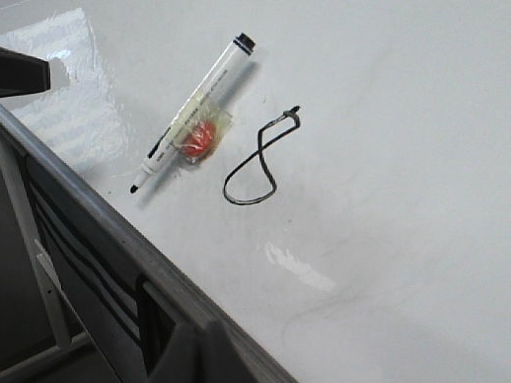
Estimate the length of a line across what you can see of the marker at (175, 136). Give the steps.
Actual size ≈ 14.6 cm
Endpoints: (133, 193), (250, 38)
Size in the image = sqrt((250 - 133)^2 + (193 - 38)^2) = 194 px
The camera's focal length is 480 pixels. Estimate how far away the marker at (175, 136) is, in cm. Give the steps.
Distance = focal length * actual size / size in the image = 480 * 14.6 / 194 = 36.1 cm
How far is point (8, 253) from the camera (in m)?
1.140
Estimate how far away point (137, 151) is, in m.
0.406
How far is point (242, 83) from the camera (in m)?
0.341
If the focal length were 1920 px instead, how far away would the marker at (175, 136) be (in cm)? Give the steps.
Distance = focal length * actual size / size in the image = 1920 * 14.6 / 194 = 144.5 cm
